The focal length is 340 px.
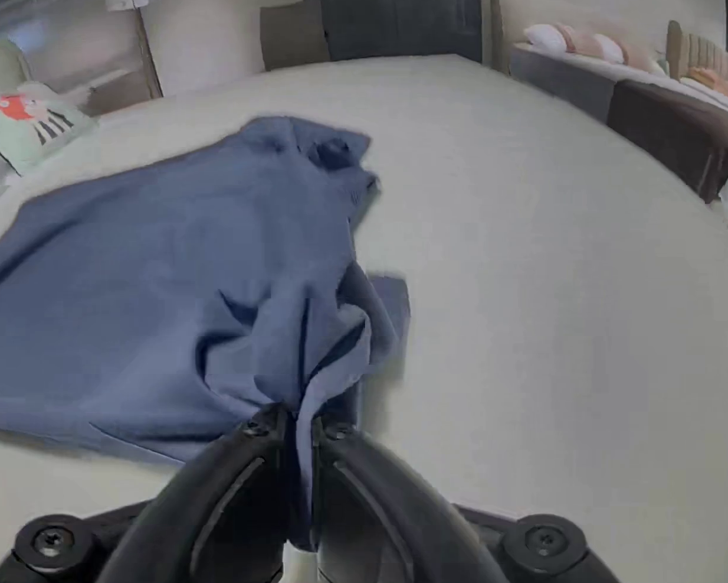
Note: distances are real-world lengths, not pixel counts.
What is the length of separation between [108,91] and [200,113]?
5.914ft

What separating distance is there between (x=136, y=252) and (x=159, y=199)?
0.095m

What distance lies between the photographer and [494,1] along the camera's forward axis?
189.9 cm

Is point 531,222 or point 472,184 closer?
point 531,222

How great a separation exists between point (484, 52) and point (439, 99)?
2594 mm

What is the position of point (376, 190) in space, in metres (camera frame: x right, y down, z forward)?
(0.014, -0.098, 0.320)

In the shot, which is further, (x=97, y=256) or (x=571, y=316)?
(x=97, y=256)

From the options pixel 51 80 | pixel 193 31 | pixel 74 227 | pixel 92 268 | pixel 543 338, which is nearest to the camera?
pixel 543 338

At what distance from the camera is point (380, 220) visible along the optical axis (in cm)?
28.1

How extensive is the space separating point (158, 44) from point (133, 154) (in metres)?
2.485

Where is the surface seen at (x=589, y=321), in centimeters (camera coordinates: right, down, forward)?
(15.2, 2.3, 19.6)

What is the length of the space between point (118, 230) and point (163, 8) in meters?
2.878

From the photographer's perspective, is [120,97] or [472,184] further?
[120,97]

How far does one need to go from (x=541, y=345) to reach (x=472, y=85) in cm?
72.2

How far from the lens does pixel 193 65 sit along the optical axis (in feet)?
6.699

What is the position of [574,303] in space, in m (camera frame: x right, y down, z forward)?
(0.148, 0.011, 0.208)

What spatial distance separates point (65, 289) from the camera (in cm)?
20.9

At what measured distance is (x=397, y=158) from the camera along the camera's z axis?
0.377 meters

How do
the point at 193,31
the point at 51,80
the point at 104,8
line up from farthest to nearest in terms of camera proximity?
the point at 193,31 → the point at 104,8 → the point at 51,80

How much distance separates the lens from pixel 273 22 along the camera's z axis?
142.3 cm

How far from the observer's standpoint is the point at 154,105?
94.6cm

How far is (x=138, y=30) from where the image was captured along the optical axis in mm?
1671

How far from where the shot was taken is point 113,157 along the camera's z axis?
519 millimetres
